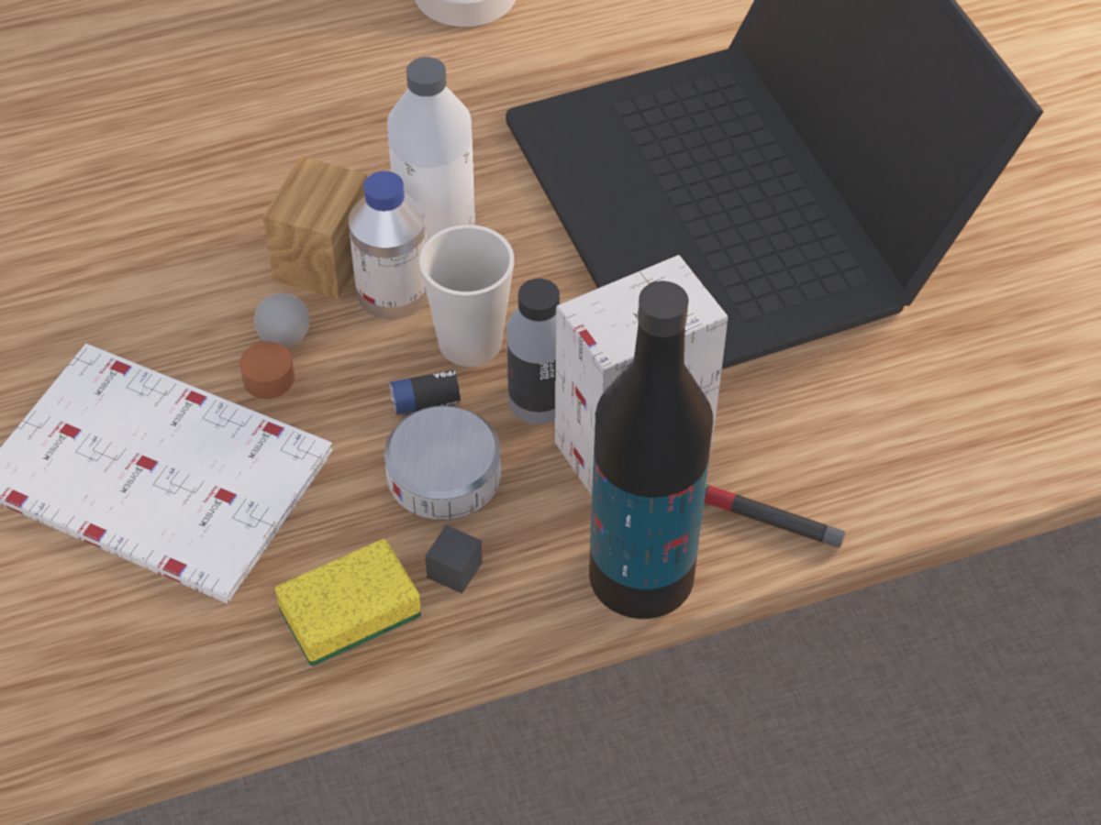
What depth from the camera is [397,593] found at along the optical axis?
1.334 m

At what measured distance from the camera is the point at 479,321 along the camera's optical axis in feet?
4.735

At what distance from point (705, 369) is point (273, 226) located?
37.1cm

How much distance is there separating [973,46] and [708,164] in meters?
0.259

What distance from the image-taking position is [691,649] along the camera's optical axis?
2217 millimetres

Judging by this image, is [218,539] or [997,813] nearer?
[218,539]

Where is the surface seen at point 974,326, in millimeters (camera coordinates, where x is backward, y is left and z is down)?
(-1522, -336, -68)

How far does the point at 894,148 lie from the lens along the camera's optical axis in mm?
1523

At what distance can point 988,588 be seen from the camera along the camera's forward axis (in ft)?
7.446

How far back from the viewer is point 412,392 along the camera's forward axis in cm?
144.8

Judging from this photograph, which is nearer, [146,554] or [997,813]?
[146,554]

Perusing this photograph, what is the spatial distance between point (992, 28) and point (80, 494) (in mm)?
910

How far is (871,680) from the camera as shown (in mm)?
2193

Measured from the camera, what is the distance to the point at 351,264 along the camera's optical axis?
154.2 cm

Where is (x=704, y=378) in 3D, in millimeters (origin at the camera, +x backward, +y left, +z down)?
(-1362, -109, -24)

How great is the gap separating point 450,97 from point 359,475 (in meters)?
0.297
